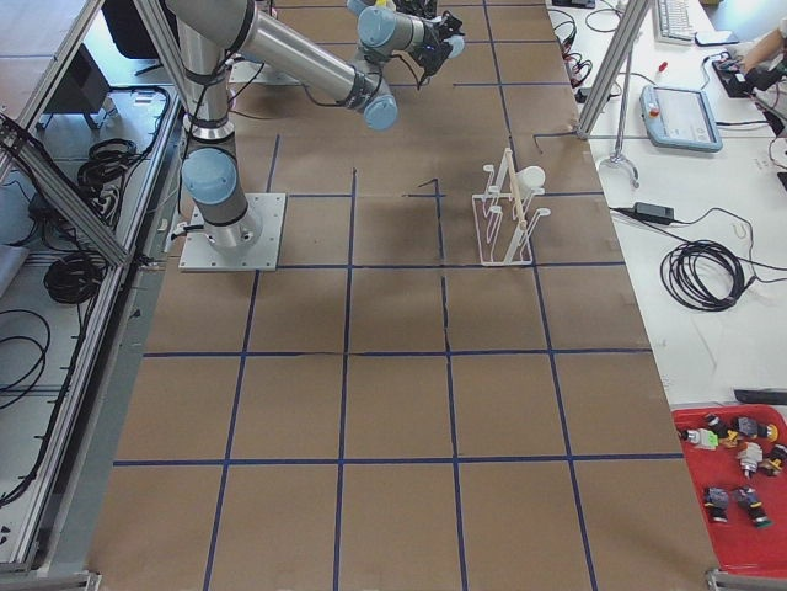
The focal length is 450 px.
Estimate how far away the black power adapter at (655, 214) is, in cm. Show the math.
Actual span ≈ 11.4 cm
Endpoints: (635, 210), (675, 217)
Span in the image = √((675 − 635)² + (217 − 210)²) = 41 px
Distance = focal length × actual span / span in the image = 450 × 11.4 / 41 = 125.1 cm
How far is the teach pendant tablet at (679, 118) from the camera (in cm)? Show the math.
Actual span ≈ 23.2 cm
Endpoints: (642, 115), (716, 122)
Span in the image = √((716 − 642)² + (122 − 115)²) = 74 px
Distance = focal length × actual span / span in the image = 450 × 23.2 / 74 = 141.1 cm
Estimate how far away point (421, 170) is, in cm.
134.7
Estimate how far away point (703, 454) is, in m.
1.00
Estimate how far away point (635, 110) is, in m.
1.56
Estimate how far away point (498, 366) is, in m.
1.04
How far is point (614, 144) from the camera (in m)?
1.48
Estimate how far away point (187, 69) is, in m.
0.95
